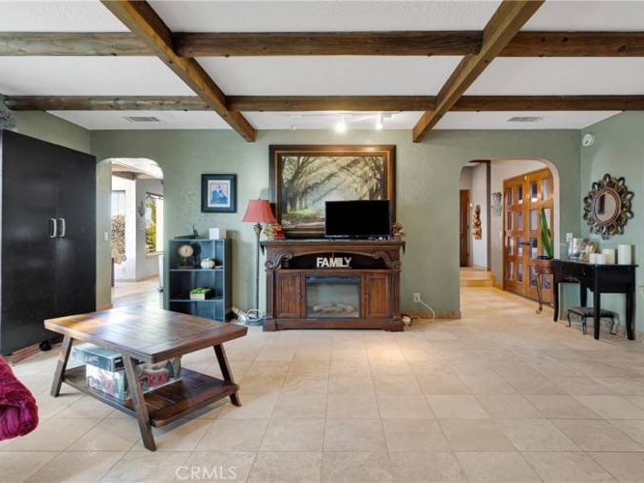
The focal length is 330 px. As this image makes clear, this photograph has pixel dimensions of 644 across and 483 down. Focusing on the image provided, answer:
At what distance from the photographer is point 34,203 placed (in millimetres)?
3357

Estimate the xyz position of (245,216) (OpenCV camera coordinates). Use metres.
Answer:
(-0.96, -0.31, 4.29)

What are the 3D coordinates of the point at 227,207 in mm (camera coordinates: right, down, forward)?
(-1318, -481, 4731)

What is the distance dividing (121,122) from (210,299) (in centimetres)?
265

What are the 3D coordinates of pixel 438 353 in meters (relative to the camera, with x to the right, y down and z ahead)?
(1.19, 1.13, 3.30)

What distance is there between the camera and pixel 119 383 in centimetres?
222

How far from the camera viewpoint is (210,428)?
6.85ft

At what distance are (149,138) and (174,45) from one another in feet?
8.75

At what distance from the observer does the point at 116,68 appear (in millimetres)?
3041

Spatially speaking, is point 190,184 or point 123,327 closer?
point 123,327

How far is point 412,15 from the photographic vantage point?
224 cm

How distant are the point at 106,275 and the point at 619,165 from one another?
709cm

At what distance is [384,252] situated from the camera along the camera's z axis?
4.11m

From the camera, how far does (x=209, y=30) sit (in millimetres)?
2461

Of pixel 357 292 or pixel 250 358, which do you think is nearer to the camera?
pixel 250 358

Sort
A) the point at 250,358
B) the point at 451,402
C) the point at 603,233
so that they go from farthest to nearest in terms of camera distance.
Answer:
1. the point at 603,233
2. the point at 250,358
3. the point at 451,402

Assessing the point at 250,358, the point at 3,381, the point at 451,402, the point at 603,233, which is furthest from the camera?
the point at 603,233

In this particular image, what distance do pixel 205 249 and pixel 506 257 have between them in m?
5.76

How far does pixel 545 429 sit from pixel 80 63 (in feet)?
14.7

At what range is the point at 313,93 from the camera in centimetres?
352

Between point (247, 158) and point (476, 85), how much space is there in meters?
3.01

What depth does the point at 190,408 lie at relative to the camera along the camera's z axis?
2.08 meters
